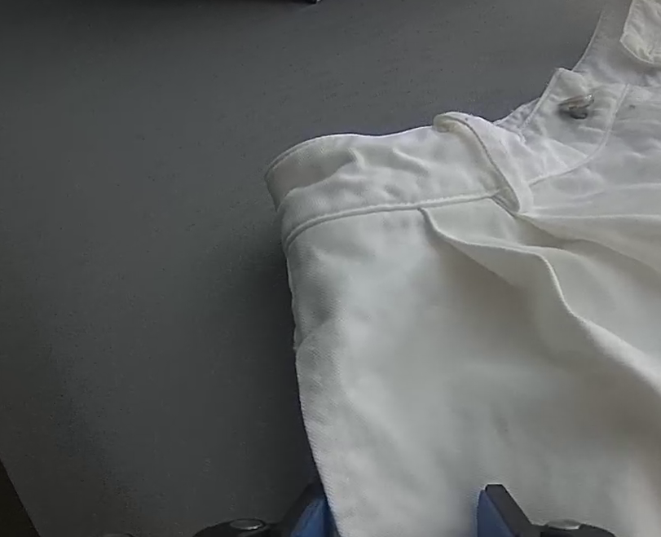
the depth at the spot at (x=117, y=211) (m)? The depth is 0.258 metres.
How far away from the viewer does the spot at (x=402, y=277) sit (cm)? It's about 17.3 centimetres away.
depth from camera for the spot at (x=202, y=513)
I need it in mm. It's about 169 millimetres away.
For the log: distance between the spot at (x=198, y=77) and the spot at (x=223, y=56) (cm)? ~2.4 centimetres
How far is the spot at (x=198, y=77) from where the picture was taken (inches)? Depth: 12.7 inches.
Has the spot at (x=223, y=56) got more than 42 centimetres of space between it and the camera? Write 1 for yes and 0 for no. 0
